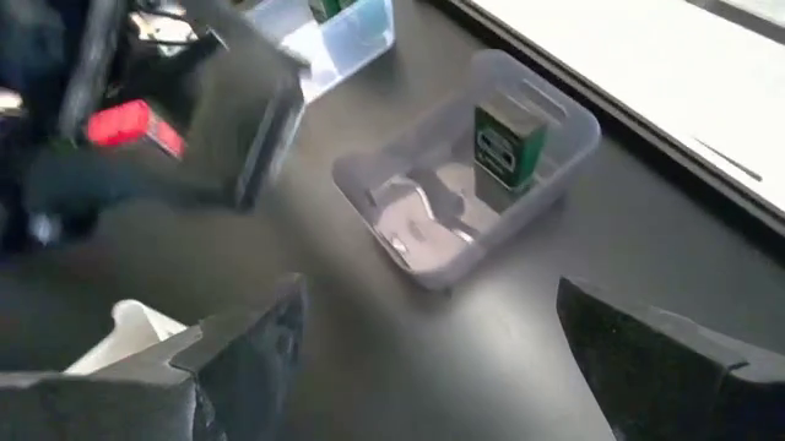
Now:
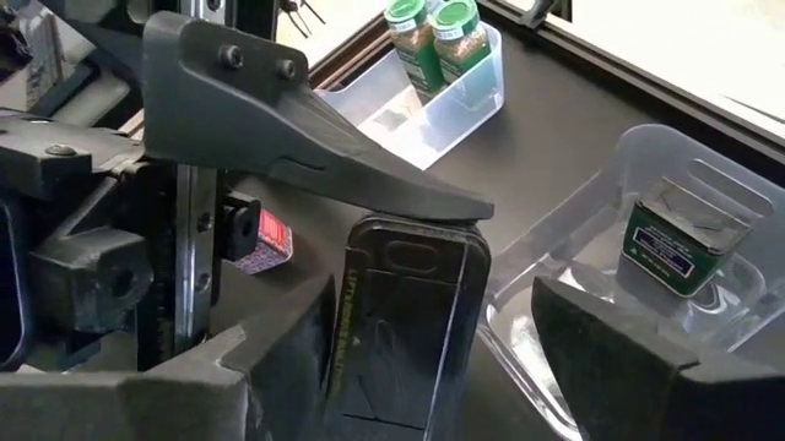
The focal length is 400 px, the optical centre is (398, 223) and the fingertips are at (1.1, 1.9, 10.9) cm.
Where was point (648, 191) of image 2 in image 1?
[484, 97]
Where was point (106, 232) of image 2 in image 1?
out of view
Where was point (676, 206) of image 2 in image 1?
[500, 107]
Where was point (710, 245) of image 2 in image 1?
[519, 134]
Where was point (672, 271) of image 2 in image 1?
[503, 167]
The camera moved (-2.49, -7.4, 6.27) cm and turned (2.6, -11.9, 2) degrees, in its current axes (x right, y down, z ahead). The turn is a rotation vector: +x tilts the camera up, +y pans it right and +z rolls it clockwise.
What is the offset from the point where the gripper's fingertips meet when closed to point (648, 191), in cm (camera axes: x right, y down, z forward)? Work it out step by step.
In image 1: (484, 97)
Lens distortion: small
With the camera's turn undone = (484, 97) rotated by (-2.6, 11.9, -2) degrees = (570, 104)
Shift in y = 104 − 191 = -87 px
Pixels from centre = 104 − 223 = -119 px
Depth = (focal length × move down − pixels from centre × move ahead) ÷ shift = (400 × (-7.4) − (-119) × 6.27) ÷ (-87) = (-2960 − (-746.13)) ÷ (-87) = -2213.87 ÷ (-87) = 25.4 cm
Right of the camera = (x − centre x) × depth ÷ focal length = (648 − 398) × 25.4 ÷ 400 = 15.9 cm
Down from the camera = (y − centre y) × depth ÷ focal length = (191 − 223) × 25.4 ÷ 400 = -2.0 cm
Offset = (right, down, depth) − fingertips = (15.9, -2.0, 25.4) − (1.1, 1.9, 10.9) = (14.8, -3.9, 14.5) cm
Between the fingers? no
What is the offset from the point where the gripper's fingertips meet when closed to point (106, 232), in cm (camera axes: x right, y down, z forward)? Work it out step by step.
In image 1: out of view, so can't triangulate
Depth ≈ 10.1 cm
Right of the camera = (x − centre x) × depth ÷ focal length = (106 − 398) × 10.1 ÷ 400 = -7.4 cm
Down from the camera = (y − centre y) × depth ÷ focal length = (232 − 223) × 10.1 ÷ 400 = 0.2 cm
Offset = (right, down, depth) − fingertips = (-7.4, 0.2, 10.1) − (1.1, 1.9, 10.9) = (-8.5, -1.7, -0.8) cm
Between the fingers? no
